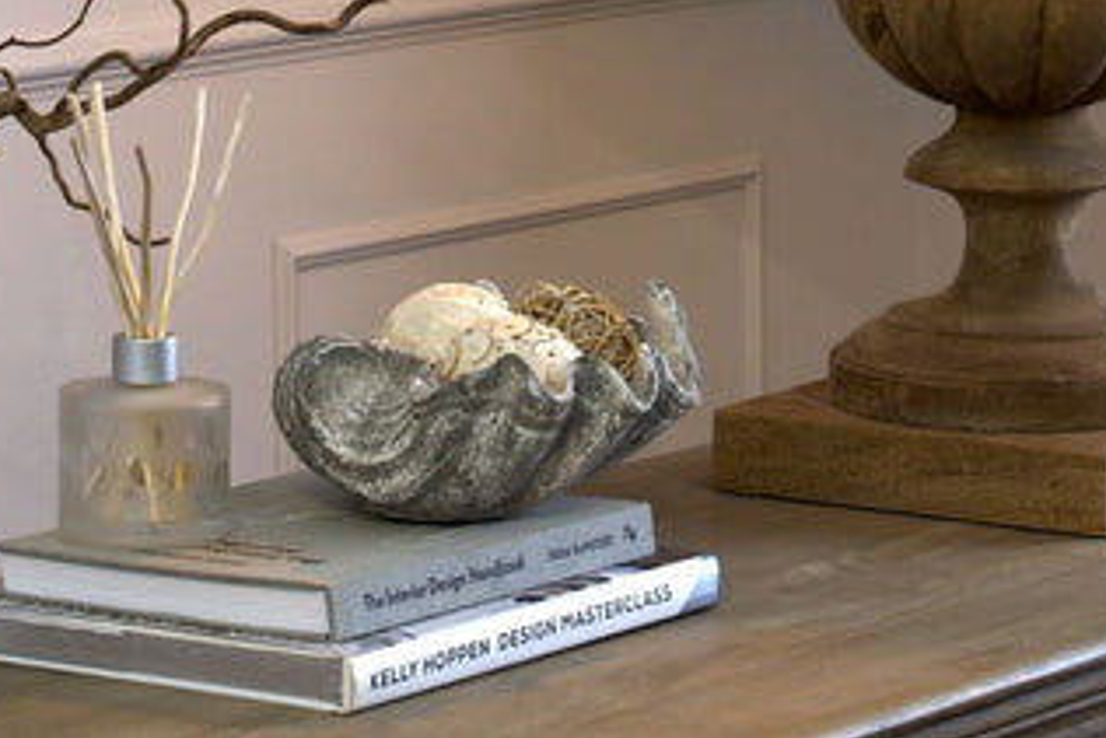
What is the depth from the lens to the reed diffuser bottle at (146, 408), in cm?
316.8
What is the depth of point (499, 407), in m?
3.17
